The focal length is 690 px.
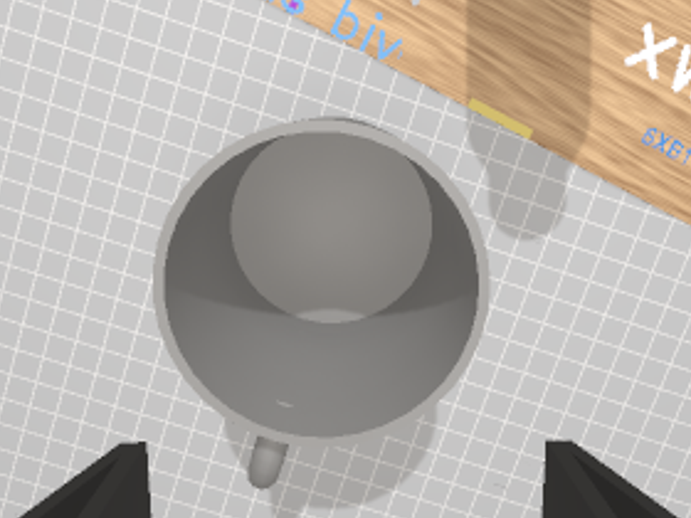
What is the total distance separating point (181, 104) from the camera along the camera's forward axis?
281 millimetres

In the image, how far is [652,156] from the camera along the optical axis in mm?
283

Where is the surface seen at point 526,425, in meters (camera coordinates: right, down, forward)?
(0.081, 0.074, 0.310)

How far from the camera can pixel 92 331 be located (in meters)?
0.302

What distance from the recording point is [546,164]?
285 millimetres

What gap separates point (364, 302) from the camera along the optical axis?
29.4 centimetres

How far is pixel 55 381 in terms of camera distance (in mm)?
306

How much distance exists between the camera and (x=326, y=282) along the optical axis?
0.959ft

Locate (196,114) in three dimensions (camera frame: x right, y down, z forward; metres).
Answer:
(-0.061, -0.059, 0.282)

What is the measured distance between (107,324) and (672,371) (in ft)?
0.810

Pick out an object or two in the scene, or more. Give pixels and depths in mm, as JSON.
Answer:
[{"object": "mug", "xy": [319, 287], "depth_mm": 293}]

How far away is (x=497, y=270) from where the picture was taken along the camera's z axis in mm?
295
